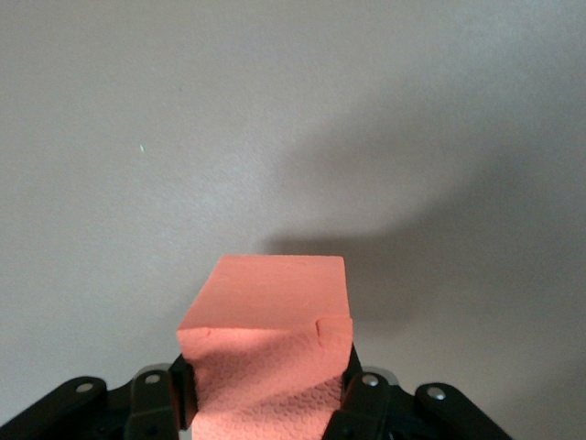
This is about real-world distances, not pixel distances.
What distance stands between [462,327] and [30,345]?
29.2 cm

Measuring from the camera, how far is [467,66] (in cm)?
19.1

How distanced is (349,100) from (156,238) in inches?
5.75

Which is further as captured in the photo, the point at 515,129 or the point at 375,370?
the point at 375,370

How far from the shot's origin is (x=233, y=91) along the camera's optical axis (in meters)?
0.207

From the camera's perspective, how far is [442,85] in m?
0.194

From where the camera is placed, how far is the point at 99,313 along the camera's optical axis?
239mm

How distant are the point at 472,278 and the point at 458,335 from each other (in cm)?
3.7

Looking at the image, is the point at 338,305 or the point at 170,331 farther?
the point at 170,331

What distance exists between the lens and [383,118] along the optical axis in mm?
200

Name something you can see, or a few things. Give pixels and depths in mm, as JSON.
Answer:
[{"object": "orange block", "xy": [275, 348], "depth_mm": 122}]

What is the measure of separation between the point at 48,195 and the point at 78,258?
0.147ft

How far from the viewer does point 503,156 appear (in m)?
0.196

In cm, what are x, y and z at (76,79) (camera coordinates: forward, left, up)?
(21.6, 13.5, 8.9)

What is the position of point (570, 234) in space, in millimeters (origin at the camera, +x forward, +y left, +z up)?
(199, -156, -6)

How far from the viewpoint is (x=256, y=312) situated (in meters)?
0.130

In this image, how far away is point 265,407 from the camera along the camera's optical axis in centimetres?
12.9
